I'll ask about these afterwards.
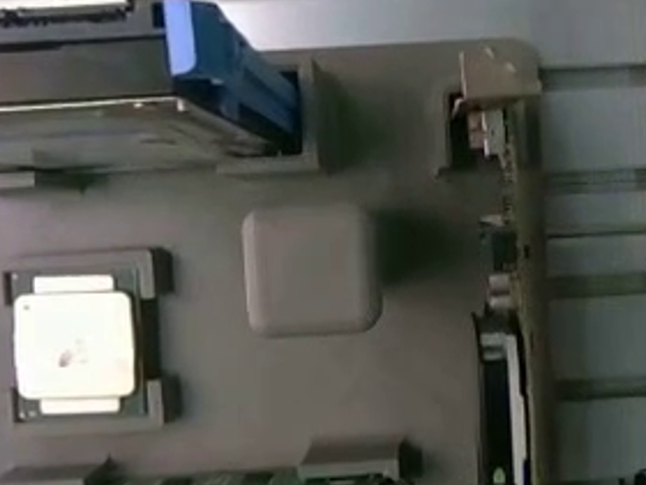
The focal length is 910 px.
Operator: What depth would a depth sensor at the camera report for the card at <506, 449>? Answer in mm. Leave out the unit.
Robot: 261
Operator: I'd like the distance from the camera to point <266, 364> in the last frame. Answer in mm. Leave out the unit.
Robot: 346
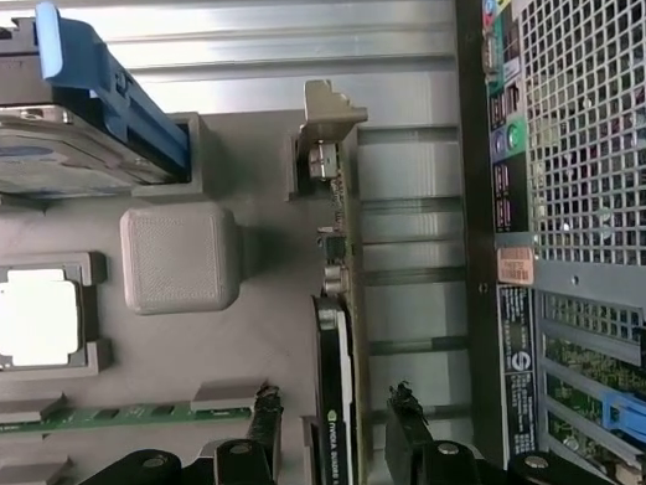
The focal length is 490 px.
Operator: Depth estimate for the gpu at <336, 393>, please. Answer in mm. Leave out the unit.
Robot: 192
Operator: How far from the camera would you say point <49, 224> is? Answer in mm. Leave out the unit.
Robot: 257
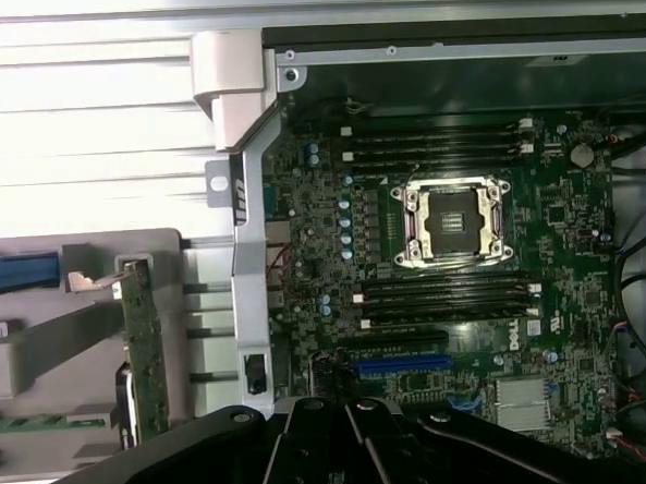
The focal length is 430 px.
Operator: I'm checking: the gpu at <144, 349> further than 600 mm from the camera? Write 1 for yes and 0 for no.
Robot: 0
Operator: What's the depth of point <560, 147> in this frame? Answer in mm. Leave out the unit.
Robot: 368
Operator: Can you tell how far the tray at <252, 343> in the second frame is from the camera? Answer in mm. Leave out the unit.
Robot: 265
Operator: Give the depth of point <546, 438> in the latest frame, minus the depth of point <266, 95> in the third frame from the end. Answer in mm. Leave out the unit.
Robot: 115
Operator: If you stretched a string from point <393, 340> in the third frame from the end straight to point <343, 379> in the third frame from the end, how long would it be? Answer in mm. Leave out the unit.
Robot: 24
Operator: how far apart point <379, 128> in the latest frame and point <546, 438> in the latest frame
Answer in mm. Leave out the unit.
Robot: 304
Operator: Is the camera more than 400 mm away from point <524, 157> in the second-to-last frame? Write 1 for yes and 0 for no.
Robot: 0
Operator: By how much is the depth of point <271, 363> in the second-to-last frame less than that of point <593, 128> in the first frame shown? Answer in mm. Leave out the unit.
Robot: 68
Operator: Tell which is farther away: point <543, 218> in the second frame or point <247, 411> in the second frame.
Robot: point <247, 411> in the second frame
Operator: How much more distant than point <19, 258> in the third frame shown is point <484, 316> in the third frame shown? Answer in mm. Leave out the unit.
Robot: 77
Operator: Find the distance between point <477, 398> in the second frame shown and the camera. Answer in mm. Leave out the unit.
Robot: 264
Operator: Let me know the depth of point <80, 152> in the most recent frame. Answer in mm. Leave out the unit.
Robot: 364
